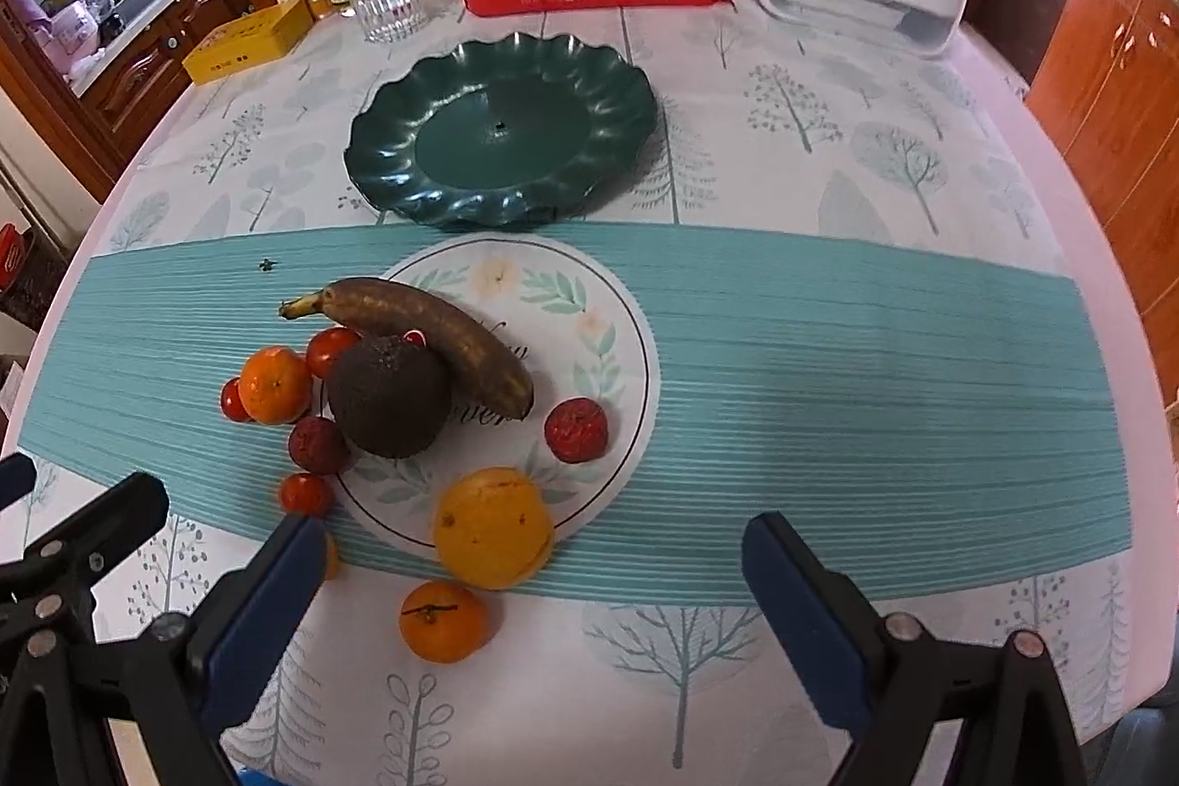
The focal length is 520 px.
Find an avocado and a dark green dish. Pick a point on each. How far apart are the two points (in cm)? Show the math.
Avocado: at (388, 394), depth ~ 23.9 cm
Dark green dish: at (503, 152), depth ~ 36.4 cm
Offset across the image ~ 17.9 cm
Depth offset = 36.4 - 23.9 = 12.5 cm
Straight-line distance = sqrt(offset across the image**2 + depth offset**2) = sqrt(17.9**2 + 12.5**2) = 21.8 cm
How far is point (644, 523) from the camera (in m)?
0.246
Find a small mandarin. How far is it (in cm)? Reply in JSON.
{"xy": [443, 618], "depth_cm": 20.4}
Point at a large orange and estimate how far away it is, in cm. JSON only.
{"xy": [490, 528], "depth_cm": 21.1}
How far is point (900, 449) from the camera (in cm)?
23.7
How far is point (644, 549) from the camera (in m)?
0.240
